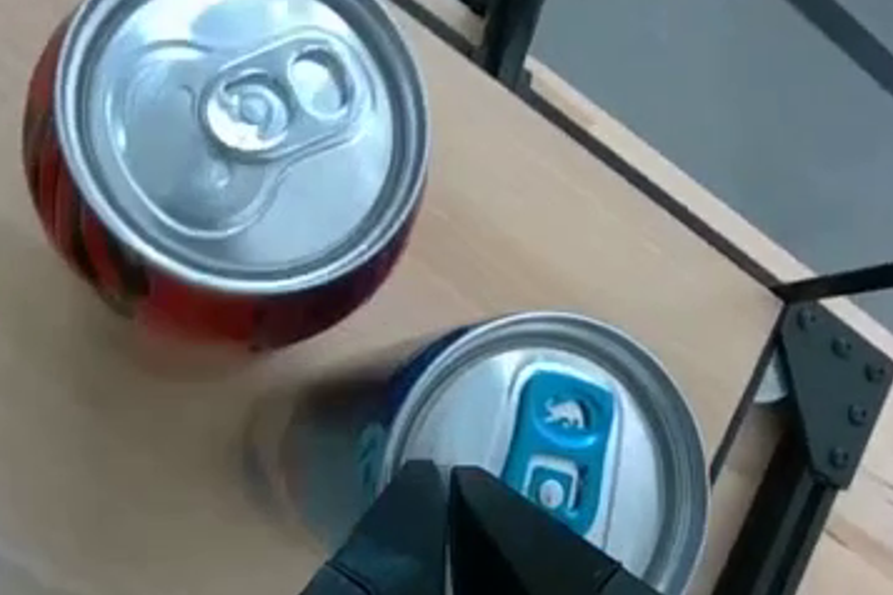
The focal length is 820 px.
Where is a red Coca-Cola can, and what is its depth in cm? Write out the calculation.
Position in the image: (223, 126)
Edges: (84, 4), (384, 279)
Span in the image = √((384 - 84)² + (279 - 4)²) = 407 px
True span ≈ 5.8 cm
Depth = focal length · true span / span in the image = 820 · 5.8 / 407 = 11.7 cm
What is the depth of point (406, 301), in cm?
25.4
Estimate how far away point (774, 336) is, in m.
0.310
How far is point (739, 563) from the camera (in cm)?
32.4
